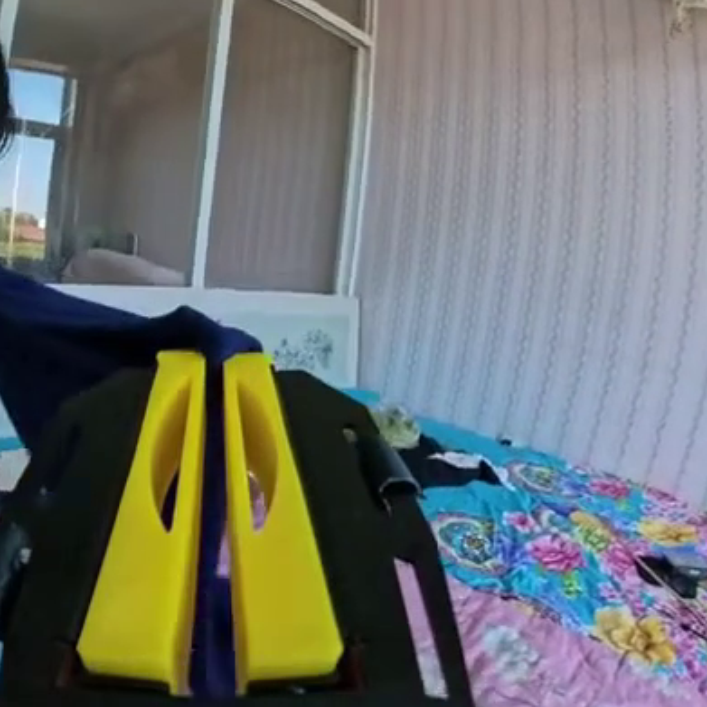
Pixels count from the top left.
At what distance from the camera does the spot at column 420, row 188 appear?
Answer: Depth: 2329mm.
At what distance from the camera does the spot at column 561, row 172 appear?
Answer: Depth: 1958mm.
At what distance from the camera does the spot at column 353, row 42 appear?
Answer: Depth: 2218mm.
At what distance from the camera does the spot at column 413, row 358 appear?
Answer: Depth: 2464mm.
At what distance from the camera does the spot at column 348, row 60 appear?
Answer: Depth: 2305mm.
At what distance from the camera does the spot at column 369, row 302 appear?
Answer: Depth: 2563mm.
